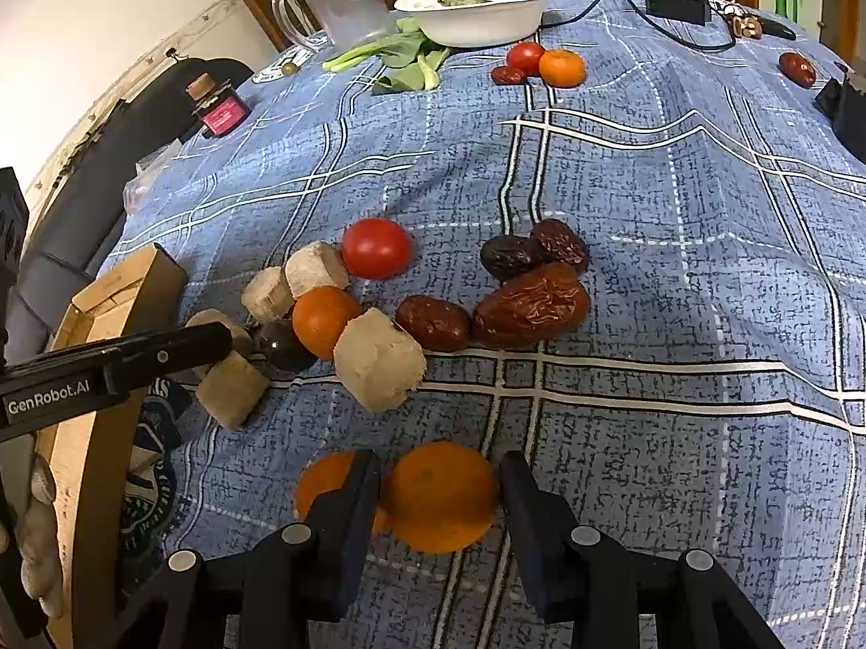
Query: If objects were handed over in order from the top of the image to the bottom, which of the orange at 440,495 or the red tomato at 377,248 would be handed over last?
Result: the orange
Query: Does `assert z(the orange at 440,495) <= z(the red tomato at 377,248)` pass, with z the distance along the camera's optical axis?
Result: yes
Query: If we cropped this photo down to only its right half, would the part of the blue checked cloth at 748,400 still be in it?
Result: yes
Query: If something struck the blue checked cloth at 748,400 on its right as seen in the photo, would the blue checked cloth at 748,400 move toward the edge or the middle of the frame?
Result: the middle
